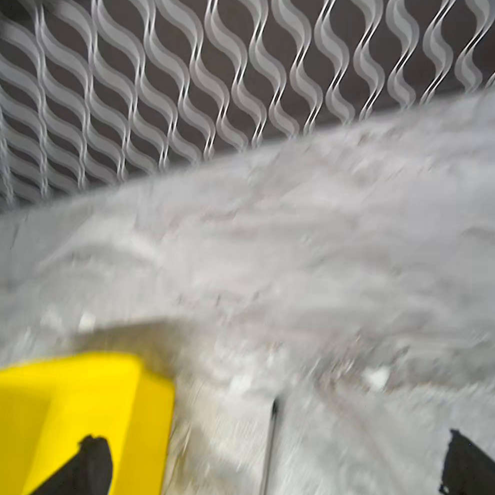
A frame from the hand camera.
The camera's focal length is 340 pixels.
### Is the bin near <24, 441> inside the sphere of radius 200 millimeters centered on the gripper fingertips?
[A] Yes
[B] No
B

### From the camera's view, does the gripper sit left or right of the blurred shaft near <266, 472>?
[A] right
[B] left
A

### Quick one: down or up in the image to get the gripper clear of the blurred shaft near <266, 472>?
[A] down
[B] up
B

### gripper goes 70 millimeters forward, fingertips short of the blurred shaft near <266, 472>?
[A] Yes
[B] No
A

